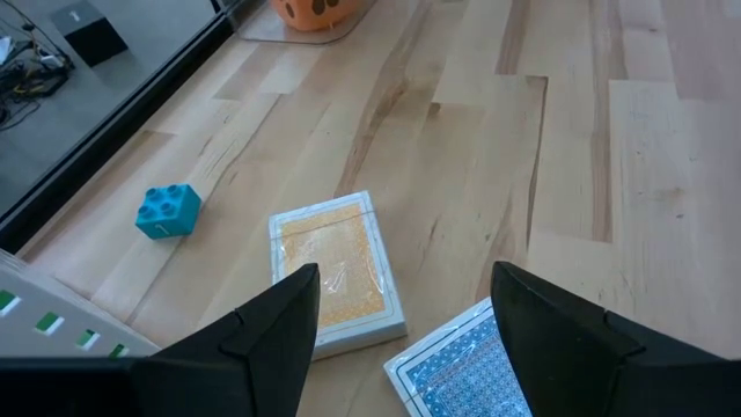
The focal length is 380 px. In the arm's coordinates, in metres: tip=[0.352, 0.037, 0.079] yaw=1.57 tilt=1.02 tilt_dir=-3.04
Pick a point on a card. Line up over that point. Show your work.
Card: at (452, 374)
Going straight down, the gripper lands at: (424, 359)
Gap right in the picture ≈ 0.012 m
Gap up in the picture ≈ -0.008 m
Picture right, in the arm's axes = (cos(yaw), sin(yaw)) = (cos(1.57), sin(1.57)) = (0.001, 1.000)
Picture up, in the arm's axes = (-sin(yaw), cos(yaw)) = (-1.000, 0.001)
Move = gap right × picture right + gap up × picture up = 0.012 × (0.001, 1.000) + (-0.008) × (-1.000, 0.001) = (0.008, 0.012) m
Goal = tip + move = (0.352, 0.037) + (0.008, 0.012) = (0.360, 0.049) m
Length of the move = √(0.008² + 0.012²) = 0.014 m
Already lined up (within 0.02 m)? 0.014 < 0.02, so yes
